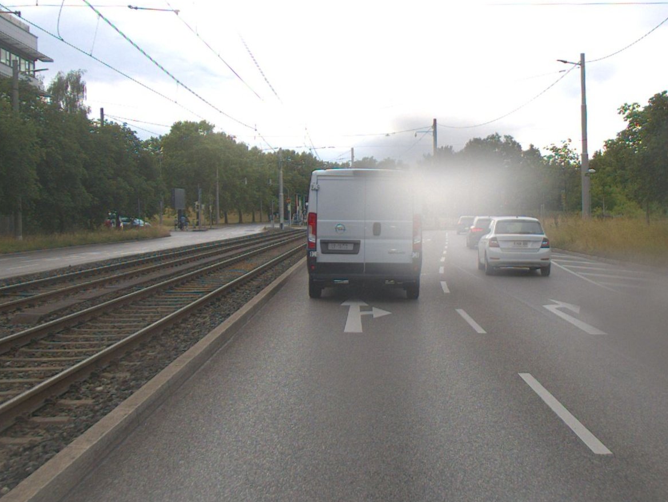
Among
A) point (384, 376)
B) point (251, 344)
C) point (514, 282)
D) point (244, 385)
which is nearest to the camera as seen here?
point (244, 385)

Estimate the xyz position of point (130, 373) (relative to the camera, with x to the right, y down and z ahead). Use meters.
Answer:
(-1.96, 1.12, 9.07)

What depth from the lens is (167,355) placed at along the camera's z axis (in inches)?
376

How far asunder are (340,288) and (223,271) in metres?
10.5

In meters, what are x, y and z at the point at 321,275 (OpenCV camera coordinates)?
(-0.21, 0.37, 15.38)

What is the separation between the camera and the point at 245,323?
1257cm

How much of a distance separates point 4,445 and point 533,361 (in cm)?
544

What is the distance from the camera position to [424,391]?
26.5 ft

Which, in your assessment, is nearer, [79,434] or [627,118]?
[79,434]

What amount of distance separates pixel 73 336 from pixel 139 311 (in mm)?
3184

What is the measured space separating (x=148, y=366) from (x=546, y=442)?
4194 millimetres

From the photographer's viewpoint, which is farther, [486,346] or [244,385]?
[486,346]

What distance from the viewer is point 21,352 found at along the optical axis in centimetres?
1101

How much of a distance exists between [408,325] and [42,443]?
6926mm

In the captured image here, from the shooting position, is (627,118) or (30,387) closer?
(30,387)

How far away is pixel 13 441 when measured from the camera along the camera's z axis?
6521 mm

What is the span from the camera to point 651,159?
35281 millimetres

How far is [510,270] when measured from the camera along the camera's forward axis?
890 inches

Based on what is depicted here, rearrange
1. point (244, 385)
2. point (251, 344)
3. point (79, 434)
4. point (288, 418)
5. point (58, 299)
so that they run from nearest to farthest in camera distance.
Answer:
point (79, 434), point (288, 418), point (244, 385), point (251, 344), point (58, 299)

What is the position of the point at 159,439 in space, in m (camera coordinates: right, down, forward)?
(-1.19, 1.22, 6.42)

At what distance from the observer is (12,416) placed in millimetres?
7068

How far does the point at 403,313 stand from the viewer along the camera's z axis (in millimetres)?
14331

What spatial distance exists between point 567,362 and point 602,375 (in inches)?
28.1
